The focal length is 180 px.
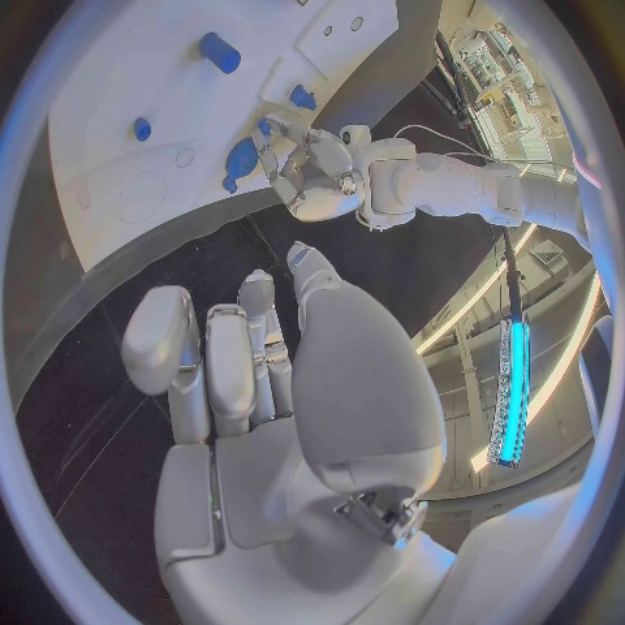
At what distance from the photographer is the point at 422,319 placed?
1037 mm

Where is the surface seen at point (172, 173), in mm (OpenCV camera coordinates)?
(-163, -135, 152)

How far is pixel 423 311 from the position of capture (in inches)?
40.12

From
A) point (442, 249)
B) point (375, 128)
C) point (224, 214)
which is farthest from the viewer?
point (442, 249)

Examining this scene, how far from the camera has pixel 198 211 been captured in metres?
0.252

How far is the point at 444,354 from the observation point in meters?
2.236

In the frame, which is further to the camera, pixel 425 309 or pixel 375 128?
pixel 425 309

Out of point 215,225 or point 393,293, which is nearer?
point 215,225

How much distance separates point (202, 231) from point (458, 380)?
2.945 metres

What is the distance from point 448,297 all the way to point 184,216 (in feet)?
4.456

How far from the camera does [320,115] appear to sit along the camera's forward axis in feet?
0.902

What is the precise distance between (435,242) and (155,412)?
5.119ft

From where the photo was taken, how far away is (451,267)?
35.19 inches

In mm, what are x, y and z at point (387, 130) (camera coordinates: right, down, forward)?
(324, -582, 520)

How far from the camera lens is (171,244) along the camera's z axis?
250 mm

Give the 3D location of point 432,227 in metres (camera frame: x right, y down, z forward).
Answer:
(0.732, -0.393, 0.821)

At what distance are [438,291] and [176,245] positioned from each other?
4.260 ft

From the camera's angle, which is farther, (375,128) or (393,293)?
(393,293)

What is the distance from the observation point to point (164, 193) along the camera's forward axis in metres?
0.163

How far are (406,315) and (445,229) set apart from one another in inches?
19.80

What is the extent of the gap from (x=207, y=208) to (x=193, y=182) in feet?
0.256

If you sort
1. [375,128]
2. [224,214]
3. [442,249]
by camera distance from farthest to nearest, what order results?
[442,249], [375,128], [224,214]

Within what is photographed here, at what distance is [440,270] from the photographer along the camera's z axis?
2.989ft
